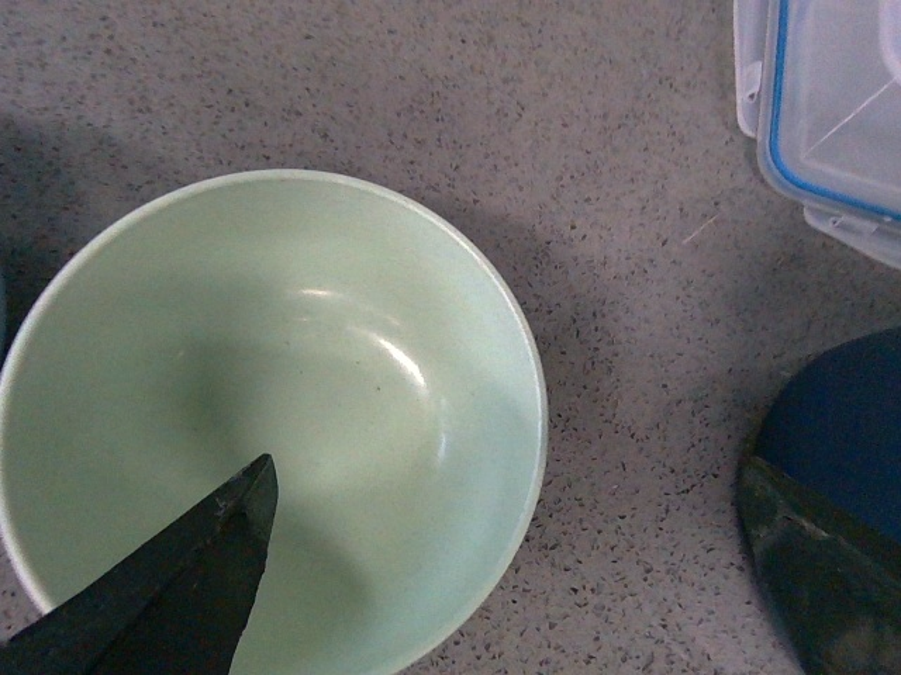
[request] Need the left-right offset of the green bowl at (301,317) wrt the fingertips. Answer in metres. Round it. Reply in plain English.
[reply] The left/right displacement of the green bowl at (301,317) relative to the tool tip is 0.06 metres left.
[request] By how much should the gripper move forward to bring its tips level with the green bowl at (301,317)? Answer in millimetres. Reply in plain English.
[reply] Along where the gripper points, the separation between its tips and the green bowl at (301,317) is 91 millimetres.
